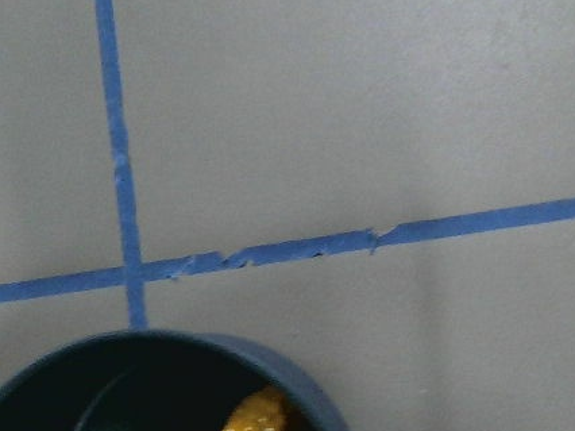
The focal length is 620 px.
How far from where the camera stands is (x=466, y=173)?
314 millimetres

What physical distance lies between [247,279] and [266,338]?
32mm

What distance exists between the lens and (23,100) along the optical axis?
0.355m

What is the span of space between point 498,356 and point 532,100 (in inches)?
5.05

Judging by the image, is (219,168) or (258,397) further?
(219,168)

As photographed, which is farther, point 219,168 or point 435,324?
point 219,168

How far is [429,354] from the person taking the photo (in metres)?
0.306

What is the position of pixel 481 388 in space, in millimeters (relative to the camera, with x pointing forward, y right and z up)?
(300, 95, -85)

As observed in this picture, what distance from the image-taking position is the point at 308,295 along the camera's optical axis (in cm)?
31.8

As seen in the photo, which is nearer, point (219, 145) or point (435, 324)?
point (435, 324)

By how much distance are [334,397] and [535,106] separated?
0.583 ft

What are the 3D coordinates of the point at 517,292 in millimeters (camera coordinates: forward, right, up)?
(303, 113, -38)

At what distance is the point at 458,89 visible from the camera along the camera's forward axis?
31.9cm

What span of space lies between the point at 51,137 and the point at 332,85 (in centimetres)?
15.7

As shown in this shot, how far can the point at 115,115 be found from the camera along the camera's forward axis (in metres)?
0.346

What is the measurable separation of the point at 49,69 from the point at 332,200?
176 mm

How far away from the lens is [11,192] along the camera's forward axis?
34.9 centimetres

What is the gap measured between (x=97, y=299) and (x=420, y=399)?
0.577ft

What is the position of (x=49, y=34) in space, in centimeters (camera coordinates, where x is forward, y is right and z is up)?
(35.8, -13.3, 10.1)

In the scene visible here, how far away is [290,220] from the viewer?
0.324 metres

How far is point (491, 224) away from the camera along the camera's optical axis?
30.9cm
